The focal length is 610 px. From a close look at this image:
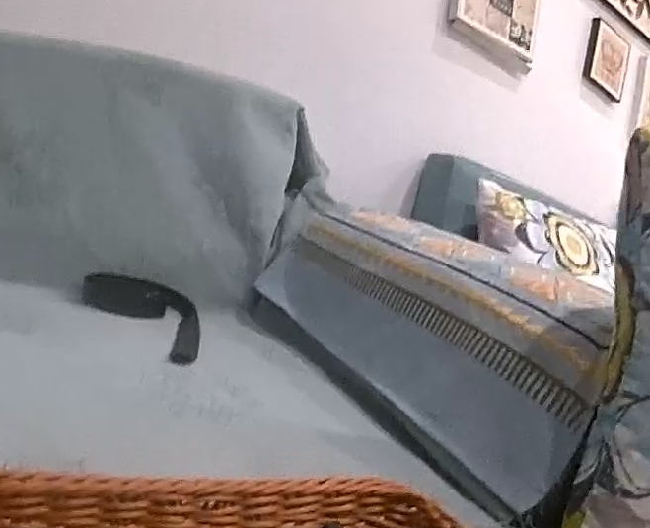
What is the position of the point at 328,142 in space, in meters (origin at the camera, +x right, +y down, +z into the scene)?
(0.017, -0.285, 1.414)

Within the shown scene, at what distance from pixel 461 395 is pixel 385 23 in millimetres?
1064

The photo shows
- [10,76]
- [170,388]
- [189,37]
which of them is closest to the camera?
[170,388]

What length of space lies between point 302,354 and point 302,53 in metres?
0.745

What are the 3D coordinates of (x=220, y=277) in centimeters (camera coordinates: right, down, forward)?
(-19.0, 2.5, 110.1)

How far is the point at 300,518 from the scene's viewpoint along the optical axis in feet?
0.964

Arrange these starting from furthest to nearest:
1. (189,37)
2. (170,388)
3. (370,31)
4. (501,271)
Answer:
(370,31) → (189,37) → (501,271) → (170,388)

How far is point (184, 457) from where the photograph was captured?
44.0cm

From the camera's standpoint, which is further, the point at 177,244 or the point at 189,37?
the point at 189,37

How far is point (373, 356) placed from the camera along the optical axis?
80.3cm

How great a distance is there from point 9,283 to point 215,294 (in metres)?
0.370

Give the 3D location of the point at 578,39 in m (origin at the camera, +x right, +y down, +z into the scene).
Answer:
(0.828, -0.731, 1.724)

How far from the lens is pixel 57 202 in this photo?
96.7 cm

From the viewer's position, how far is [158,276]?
1.046 metres

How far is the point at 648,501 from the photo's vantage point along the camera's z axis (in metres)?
0.439

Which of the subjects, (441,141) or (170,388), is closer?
(170,388)

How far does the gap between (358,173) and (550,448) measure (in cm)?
101.1

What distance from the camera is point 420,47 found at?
147.9cm

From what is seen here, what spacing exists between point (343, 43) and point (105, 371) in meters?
1.056

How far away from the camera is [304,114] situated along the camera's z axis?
1.272m

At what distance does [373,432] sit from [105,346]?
12.82 inches

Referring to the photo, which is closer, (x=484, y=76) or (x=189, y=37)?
(x=189, y=37)

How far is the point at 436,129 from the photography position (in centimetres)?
154.1
